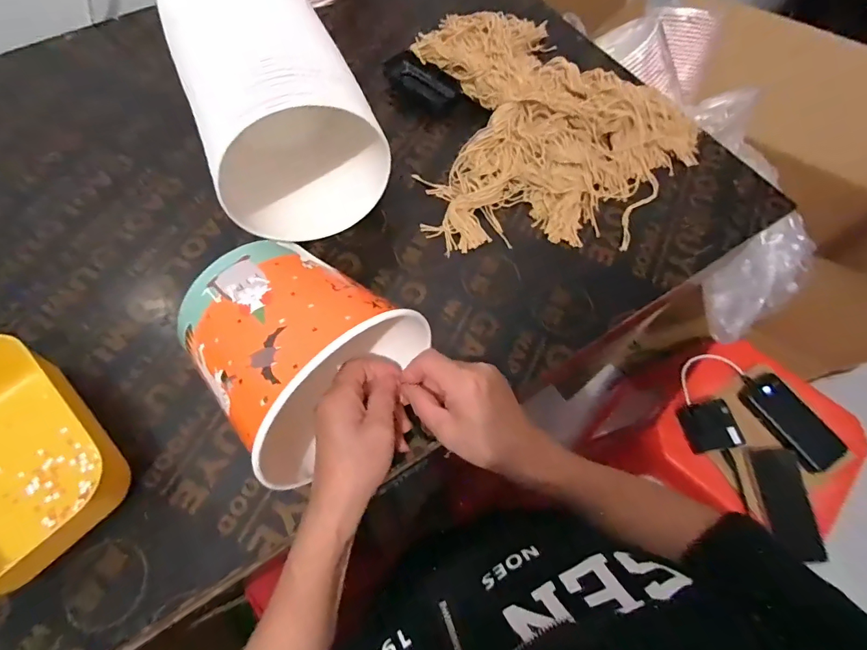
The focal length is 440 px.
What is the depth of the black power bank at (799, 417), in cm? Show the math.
Edges: (746, 376), (832, 467)
Actual size across the view ≈ 19.9 cm
Size in pixels = √((832 - 746)² + (467 - 376)²) = 125 px
Depth = focal length × actual size / size in pixels = 440 × 19.9 / 125 = 70.0 cm
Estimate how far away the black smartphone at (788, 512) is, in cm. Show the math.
Edges: (768, 448), (804, 562)
Actual size across the view ≈ 18.1 cm
Size in pixels = √((804 - 768)² + (562 - 448)²) = 120 px
Depth = focal length × actual size / size in pixels = 440 × 18.1 / 120 = 66.4 cm
